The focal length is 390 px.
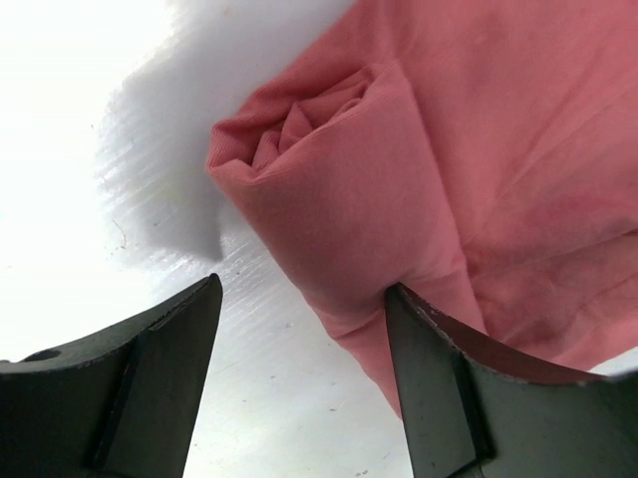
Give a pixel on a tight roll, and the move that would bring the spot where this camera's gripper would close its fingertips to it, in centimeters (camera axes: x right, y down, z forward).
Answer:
[330, 180], offset (1.0, -3.7, -2.7)

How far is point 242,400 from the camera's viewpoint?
8.27 inches

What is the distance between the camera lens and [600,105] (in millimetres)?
155

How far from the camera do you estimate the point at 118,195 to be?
0.138 meters

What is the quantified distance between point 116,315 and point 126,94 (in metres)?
0.092

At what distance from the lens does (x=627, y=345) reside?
8.89 inches

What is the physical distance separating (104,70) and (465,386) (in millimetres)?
130

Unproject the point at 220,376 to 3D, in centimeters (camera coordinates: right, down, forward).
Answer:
(-4.9, 6.9, 19.7)

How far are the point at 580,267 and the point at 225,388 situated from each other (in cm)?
19.5

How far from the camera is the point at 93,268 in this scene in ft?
0.494

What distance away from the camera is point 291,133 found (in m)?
0.132

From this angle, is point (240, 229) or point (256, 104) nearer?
point (256, 104)

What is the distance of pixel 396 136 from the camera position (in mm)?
129

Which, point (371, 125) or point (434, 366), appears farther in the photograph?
point (371, 125)

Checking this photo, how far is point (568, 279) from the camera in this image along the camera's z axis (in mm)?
202

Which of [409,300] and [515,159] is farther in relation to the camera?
[515,159]

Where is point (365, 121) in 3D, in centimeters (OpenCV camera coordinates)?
(1.5, -3.8, 12.3)
